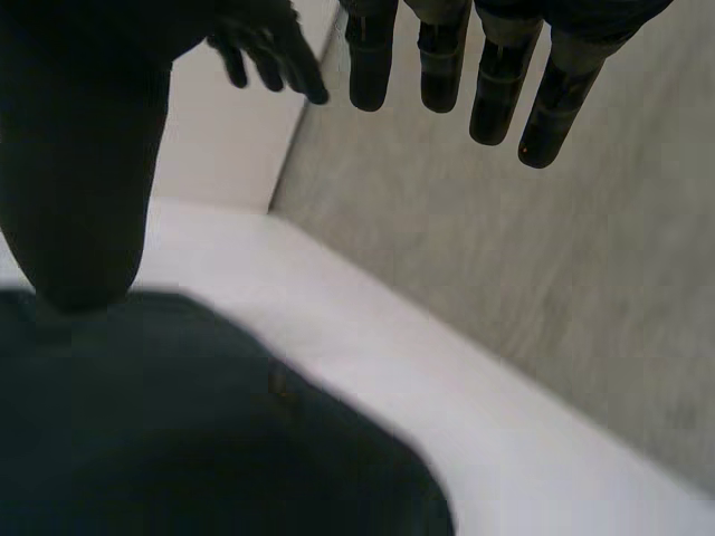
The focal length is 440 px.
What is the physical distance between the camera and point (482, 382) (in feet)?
1.877

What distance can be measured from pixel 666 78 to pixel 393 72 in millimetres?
405

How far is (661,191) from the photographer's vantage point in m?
0.528

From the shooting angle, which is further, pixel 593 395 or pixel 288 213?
pixel 288 213

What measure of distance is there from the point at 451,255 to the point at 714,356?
346 millimetres

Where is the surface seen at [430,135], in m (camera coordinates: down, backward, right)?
(-0.211, -0.722, 0.127)

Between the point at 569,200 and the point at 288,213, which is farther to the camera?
the point at 288,213

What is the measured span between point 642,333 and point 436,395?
272 millimetres

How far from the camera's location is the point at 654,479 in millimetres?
496

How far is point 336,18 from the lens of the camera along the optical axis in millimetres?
865

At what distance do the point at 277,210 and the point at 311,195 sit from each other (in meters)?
0.100

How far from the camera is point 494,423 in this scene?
1.616 feet

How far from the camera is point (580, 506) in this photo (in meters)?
0.415

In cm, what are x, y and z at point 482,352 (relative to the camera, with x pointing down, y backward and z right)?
(13.1, -65.5, 19.1)

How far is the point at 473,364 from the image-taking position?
606mm

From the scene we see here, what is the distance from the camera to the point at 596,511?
415mm

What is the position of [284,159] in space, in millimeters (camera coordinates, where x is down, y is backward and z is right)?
(-219, -915, -144)

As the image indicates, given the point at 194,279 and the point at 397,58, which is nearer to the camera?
the point at 194,279

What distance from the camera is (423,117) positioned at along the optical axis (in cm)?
72.9

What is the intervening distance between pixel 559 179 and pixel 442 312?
26.0cm

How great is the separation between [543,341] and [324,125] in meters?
0.559
